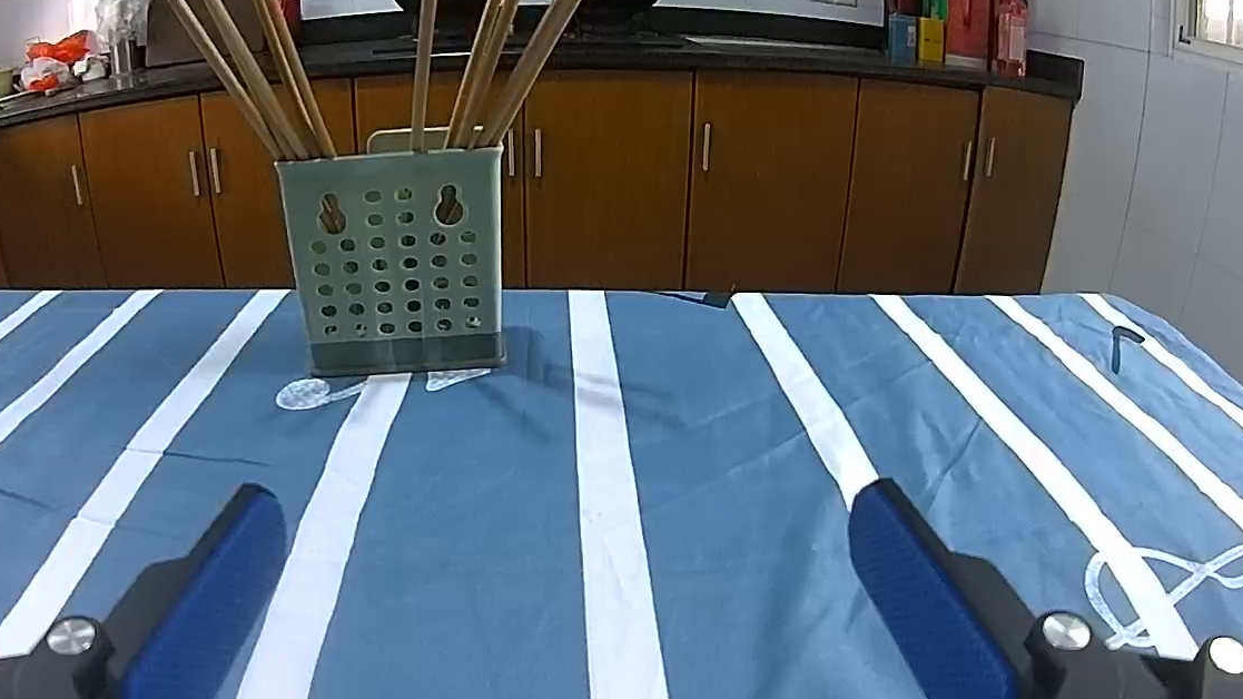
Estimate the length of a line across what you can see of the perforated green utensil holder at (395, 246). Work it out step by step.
Actual size ~ 12.8 cm
Opposite edges: (292, 258), (499, 244)
Size in the image = sqrt((499 - 292)**2 + (258 - 244)**2) = 207 px
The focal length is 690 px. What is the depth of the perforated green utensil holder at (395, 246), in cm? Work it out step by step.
Distance from the camera = focal length * actual size / size in the image = 690 * 12.8 / 207 = 42.7 cm
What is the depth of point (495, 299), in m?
0.428
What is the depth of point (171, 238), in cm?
150.9
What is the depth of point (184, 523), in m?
0.289
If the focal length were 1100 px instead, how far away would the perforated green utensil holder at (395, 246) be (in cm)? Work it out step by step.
Distance from the camera = focal length * actual size / size in the image = 1100 * 12.8 / 207 = 68.0 cm
